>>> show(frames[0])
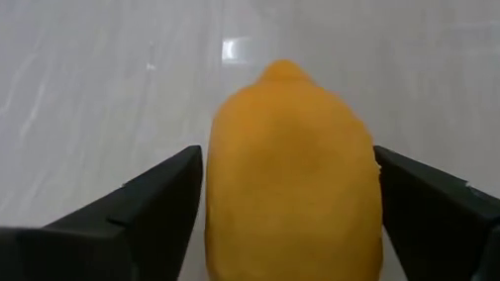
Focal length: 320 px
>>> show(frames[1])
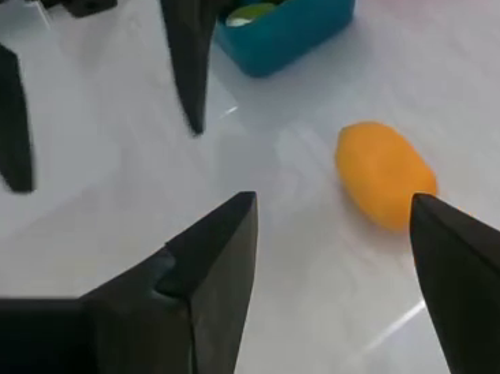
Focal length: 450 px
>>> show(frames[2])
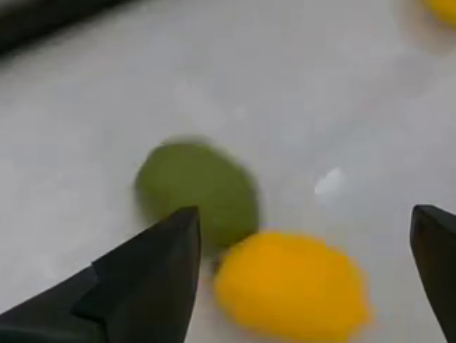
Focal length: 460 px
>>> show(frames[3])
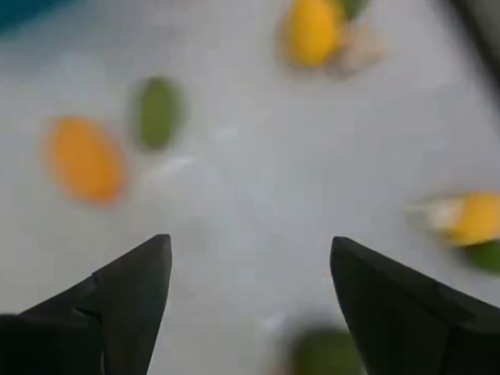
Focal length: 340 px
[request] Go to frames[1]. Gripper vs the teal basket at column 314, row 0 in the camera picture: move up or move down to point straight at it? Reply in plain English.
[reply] Shift up.
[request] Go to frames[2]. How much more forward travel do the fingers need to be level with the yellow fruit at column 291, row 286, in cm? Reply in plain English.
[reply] Estimated 5.8 centimeters.
